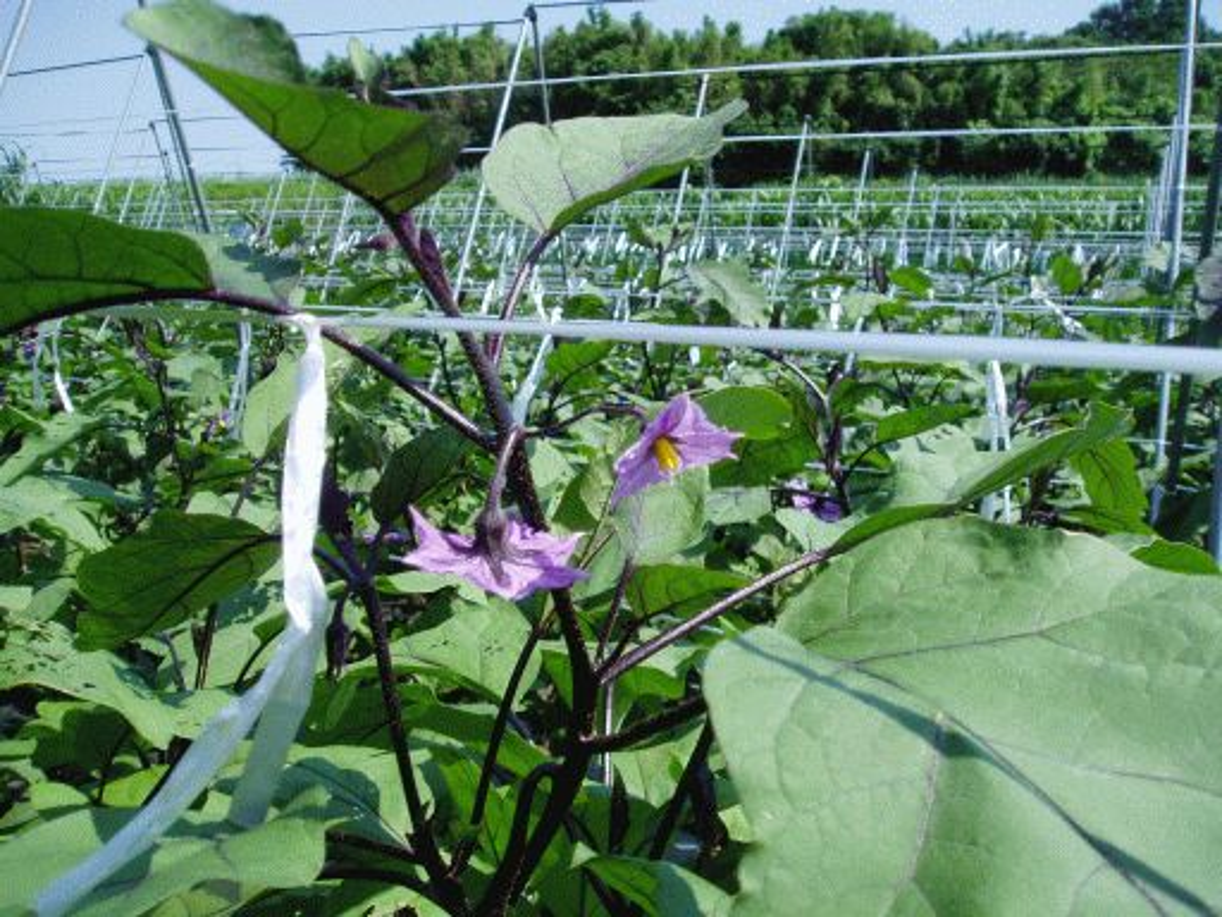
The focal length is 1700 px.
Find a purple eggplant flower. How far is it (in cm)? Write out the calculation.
Pixel: (497, 557)
Endpoints: (406, 555), (585, 574)
Size in the image = √((585 − 406)² + (574 − 555)²) = 180 px
Actual size ≈ 5.6 cm
Distance from the camera = focal length × actual size / size in the image = 1700 × 5.6 / 180 = 52.9 cm
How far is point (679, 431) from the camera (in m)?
0.563
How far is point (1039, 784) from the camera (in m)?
0.428
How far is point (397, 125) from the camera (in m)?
0.467
